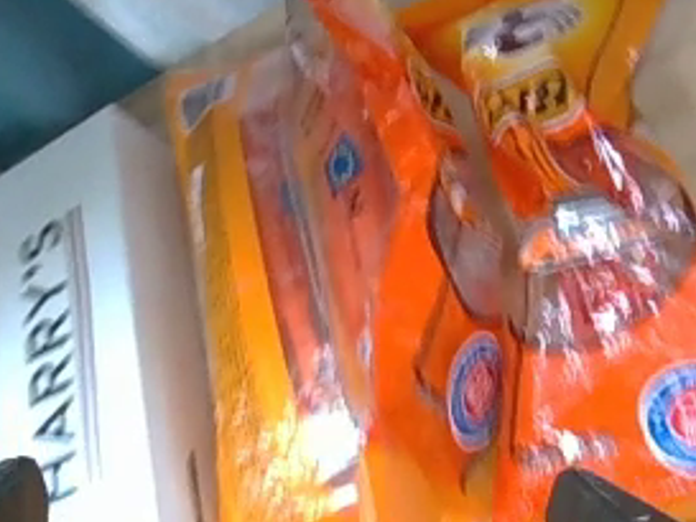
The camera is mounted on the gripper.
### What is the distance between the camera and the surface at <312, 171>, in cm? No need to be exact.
About 26 centimetres.

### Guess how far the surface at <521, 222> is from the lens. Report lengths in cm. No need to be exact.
23 centimetres or so.

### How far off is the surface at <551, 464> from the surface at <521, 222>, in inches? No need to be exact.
I'd say 2 inches.

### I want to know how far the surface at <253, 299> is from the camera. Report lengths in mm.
Around 272 millimetres.

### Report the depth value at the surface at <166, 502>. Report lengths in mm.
Maybe 257 millimetres.

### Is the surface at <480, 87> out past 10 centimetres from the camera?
Yes

